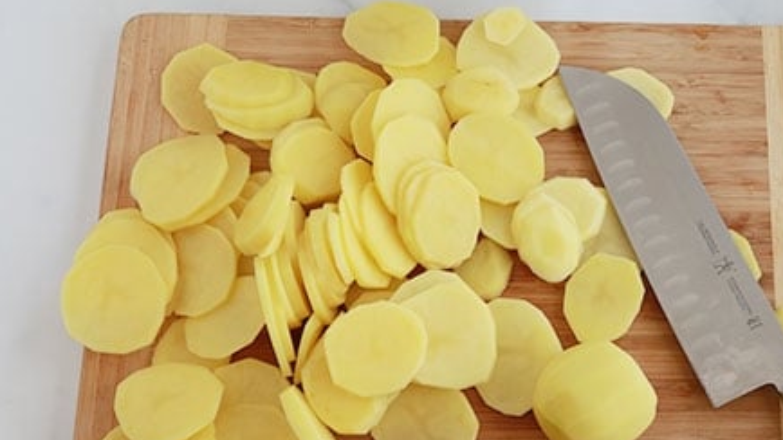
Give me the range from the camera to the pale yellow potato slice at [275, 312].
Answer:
84.3 cm
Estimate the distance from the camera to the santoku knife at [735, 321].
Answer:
86.7 cm
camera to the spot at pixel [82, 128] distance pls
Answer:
93.7 cm
